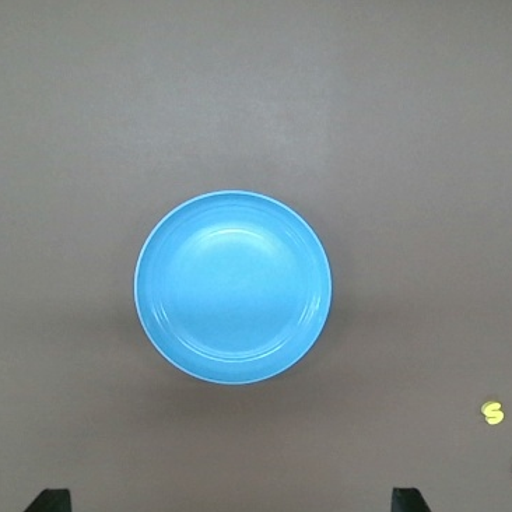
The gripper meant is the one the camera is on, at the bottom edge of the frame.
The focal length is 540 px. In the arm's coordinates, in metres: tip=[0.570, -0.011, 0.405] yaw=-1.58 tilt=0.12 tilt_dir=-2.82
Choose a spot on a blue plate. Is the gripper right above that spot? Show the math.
Blue plate: pixel (232, 287)
Where the gripper would land: (242, 278)
Gap right in the image ≈ -0.011 m
Gap up in the image ≈ -0.009 m
Image right, in the arm's axes = (cos(yaw), sin(yaw)) = (cos(-1.58), sin(-1.58)) = (-0.009, -1.000)
Image up, in the arm's axes = (-sin(yaw), cos(yaw)) = (1.000, -0.009)
Move = gap right × image right + gap up × image up = -0.011 × (-0.009, -1.000) + (-0.009) × (1.000, -0.009) = (-0.009, 0.011) m
Target = tip + move = (0.570, -0.011) + (-0.009, 0.011) = (0.561, 0.000) m
Length of the move = √((-0.009)² + 0.011²) = 0.014 m
Lined up (within 0.02 m)? 0.014 < 0.02, so yes
